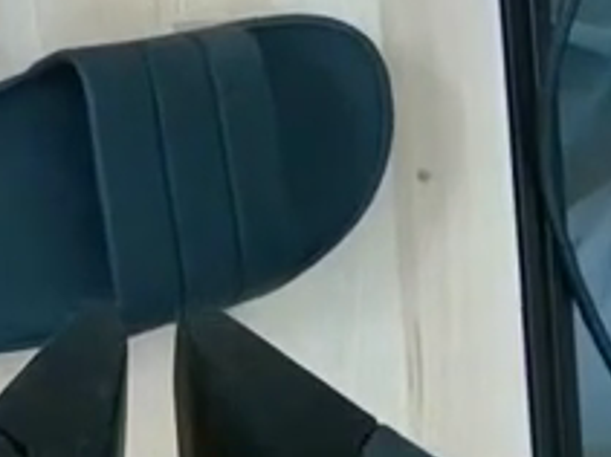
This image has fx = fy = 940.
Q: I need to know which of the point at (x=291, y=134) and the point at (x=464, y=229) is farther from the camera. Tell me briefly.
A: My answer is the point at (x=464, y=229).
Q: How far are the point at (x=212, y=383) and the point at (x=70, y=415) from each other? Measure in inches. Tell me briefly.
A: Estimated: 0.7in.
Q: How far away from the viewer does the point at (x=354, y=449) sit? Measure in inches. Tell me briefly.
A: It's roughly 2.9in from the lens.
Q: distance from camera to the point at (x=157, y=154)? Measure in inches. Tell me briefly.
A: That's 11.1in.
